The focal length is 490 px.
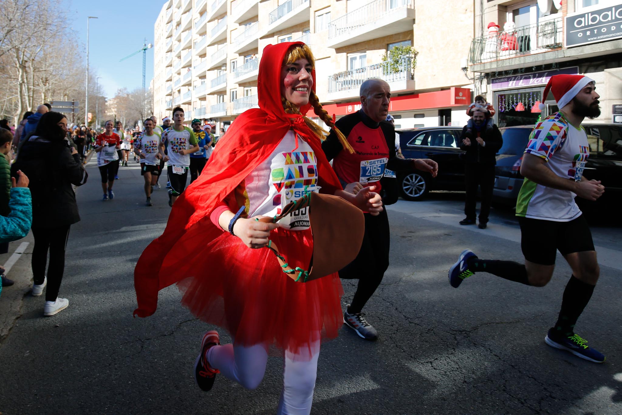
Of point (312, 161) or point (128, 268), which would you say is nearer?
point (312, 161)

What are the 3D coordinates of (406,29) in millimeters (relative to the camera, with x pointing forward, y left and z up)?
(23703, -4653, 8712)

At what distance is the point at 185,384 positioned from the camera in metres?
2.99

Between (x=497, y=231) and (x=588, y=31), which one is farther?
(x=588, y=31)

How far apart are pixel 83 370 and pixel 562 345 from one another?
10.7 feet

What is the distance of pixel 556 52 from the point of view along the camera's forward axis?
16500mm

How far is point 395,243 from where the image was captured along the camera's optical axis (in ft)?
22.6

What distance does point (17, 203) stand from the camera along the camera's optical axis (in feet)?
9.30

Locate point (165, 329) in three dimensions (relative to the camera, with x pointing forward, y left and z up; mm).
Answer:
(3852, 1152, -965)

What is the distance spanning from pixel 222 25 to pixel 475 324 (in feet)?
176

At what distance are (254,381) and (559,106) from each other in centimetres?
278

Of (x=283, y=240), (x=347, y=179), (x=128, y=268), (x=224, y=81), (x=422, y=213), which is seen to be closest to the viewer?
(x=283, y=240)

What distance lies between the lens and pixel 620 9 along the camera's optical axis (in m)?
14.7

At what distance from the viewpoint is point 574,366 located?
317 cm

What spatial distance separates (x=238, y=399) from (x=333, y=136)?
175cm

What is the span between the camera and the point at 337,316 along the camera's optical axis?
239 centimetres

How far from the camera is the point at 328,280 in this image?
2.32m

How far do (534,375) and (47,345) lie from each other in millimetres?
3408

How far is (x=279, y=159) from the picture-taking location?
2.15 metres

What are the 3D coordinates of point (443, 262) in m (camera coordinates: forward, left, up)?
(5.86, -1.60, -0.66)

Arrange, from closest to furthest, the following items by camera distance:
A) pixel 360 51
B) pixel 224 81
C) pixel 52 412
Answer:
pixel 52 412, pixel 360 51, pixel 224 81

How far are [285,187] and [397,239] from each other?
206 inches

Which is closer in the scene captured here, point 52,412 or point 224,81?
point 52,412
